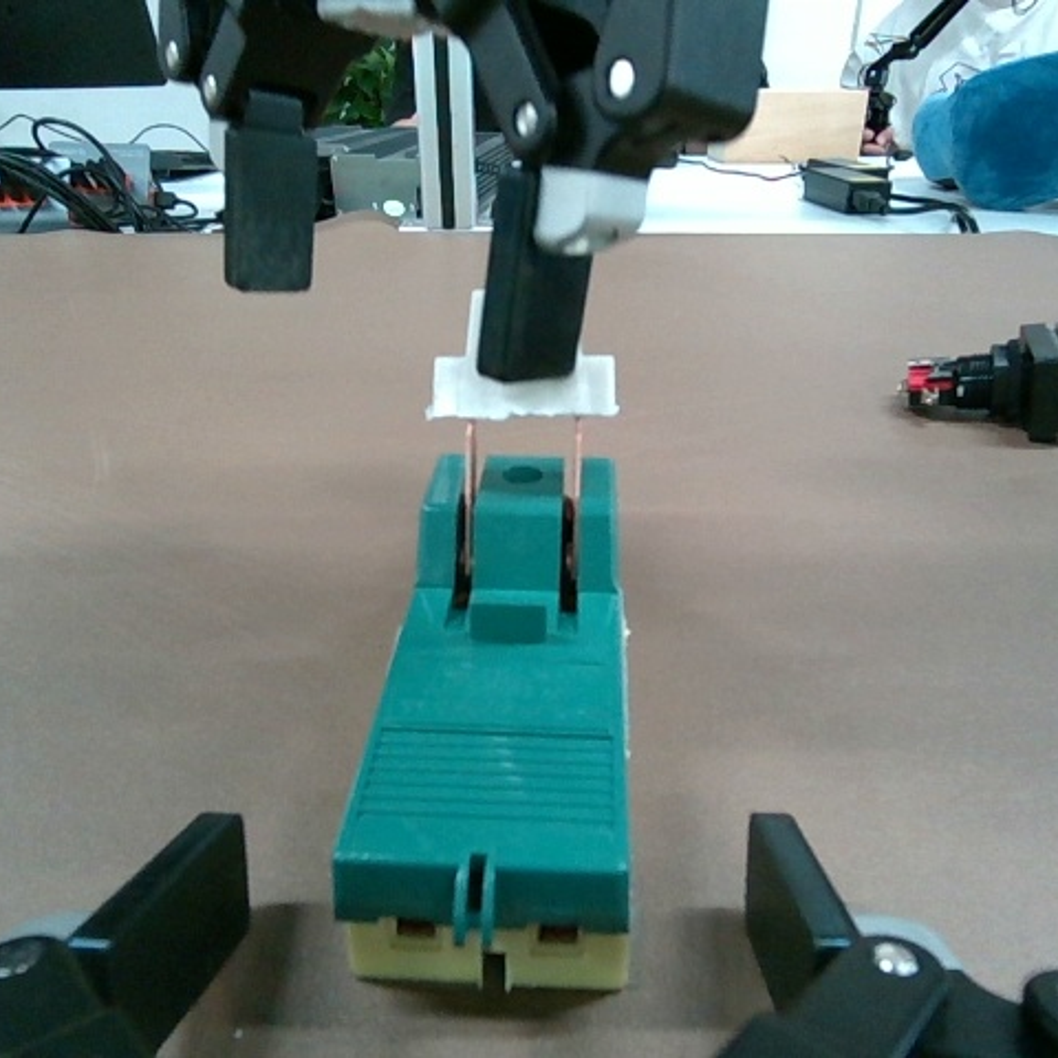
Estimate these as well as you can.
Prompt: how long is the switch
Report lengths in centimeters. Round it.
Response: About 10cm.

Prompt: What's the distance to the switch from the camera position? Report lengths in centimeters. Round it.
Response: About 14cm.

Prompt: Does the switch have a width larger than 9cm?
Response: No.

